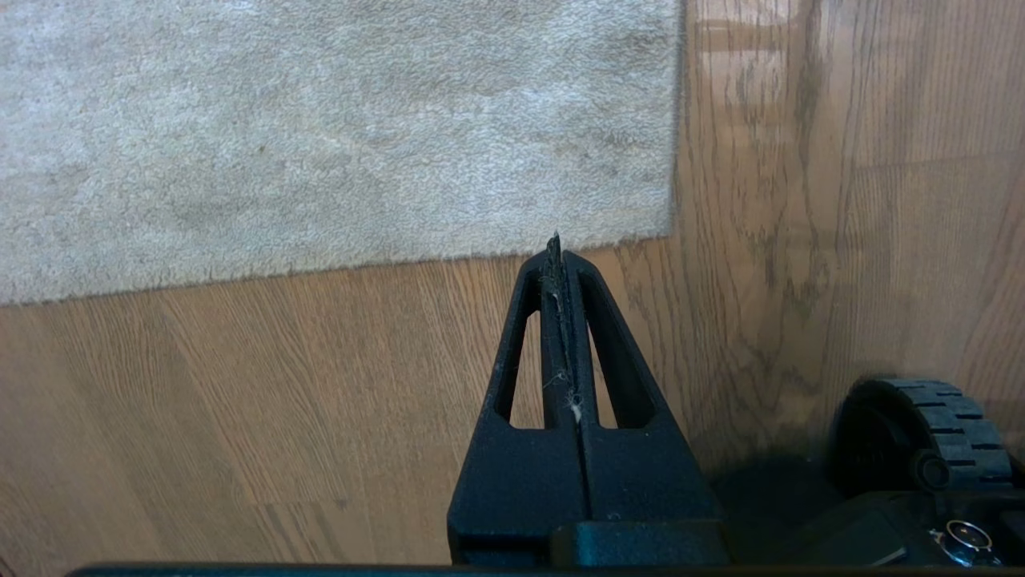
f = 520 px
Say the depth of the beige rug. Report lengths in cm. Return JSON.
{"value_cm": 43}

